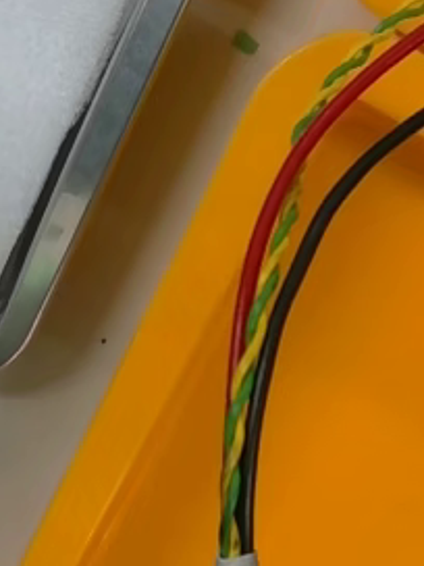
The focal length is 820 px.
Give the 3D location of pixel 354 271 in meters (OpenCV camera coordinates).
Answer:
(0.047, -0.003, 0.274)

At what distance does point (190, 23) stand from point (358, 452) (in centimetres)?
15.3

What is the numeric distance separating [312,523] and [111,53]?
175mm

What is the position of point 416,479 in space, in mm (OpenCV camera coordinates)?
(73, 70, 284)

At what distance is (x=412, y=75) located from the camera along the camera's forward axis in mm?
197

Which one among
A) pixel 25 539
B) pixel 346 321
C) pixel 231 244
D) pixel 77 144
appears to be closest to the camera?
pixel 231 244

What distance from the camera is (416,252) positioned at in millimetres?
269

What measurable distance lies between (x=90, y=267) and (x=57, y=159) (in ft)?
0.130

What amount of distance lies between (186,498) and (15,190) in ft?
0.410

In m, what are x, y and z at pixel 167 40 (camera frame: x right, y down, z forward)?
(-0.012, -0.067, 0.242)

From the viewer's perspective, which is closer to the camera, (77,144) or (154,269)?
(77,144)

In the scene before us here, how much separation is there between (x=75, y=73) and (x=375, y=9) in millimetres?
108

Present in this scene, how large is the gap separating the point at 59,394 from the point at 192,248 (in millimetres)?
115

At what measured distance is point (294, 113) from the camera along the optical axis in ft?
0.667

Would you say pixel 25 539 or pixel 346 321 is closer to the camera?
pixel 346 321

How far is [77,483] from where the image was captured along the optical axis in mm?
236

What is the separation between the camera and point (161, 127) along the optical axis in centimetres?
27.8

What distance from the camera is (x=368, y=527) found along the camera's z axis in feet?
0.955

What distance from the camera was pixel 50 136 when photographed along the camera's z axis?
0.274 m

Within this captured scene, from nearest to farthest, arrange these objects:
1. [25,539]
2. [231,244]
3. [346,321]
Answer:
[231,244]
[346,321]
[25,539]

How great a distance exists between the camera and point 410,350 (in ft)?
0.904

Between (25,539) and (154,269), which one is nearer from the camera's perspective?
(154,269)

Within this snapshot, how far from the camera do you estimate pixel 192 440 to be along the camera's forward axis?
296mm
